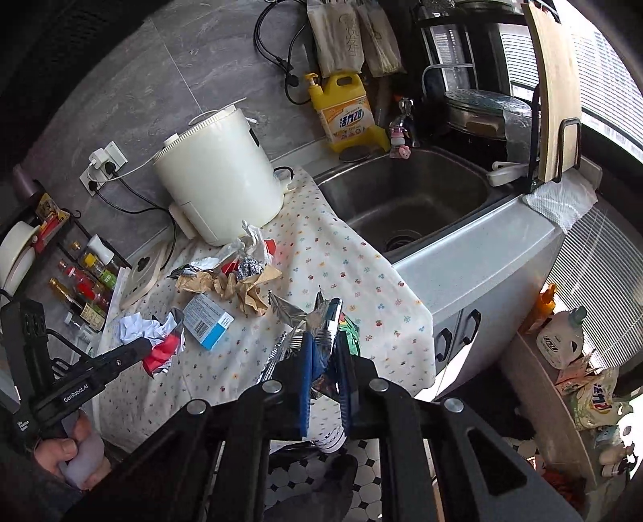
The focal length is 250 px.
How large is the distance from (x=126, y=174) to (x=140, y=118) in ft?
0.559

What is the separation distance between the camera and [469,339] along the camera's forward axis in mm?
410

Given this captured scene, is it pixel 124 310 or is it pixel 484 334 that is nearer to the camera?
pixel 484 334

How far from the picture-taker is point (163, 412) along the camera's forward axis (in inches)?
11.29

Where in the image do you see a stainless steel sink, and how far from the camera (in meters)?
(410,201), 0.611 meters

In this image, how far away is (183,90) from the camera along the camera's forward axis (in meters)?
0.431

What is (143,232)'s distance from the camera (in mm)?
643

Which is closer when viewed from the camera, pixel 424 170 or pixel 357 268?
pixel 357 268

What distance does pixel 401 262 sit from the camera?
32.0 centimetres

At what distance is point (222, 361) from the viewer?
0.318 metres

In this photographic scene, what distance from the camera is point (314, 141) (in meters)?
0.638

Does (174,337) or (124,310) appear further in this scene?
(124,310)

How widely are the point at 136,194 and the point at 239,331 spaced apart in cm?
58.0

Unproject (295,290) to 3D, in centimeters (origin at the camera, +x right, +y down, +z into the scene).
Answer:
(-3.6, 2.0, 34.0)

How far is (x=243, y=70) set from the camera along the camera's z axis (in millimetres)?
449

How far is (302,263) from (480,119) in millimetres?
445

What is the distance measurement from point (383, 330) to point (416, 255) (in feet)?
0.394

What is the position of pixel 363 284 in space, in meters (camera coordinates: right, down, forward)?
(0.054, 0.011, 0.311)
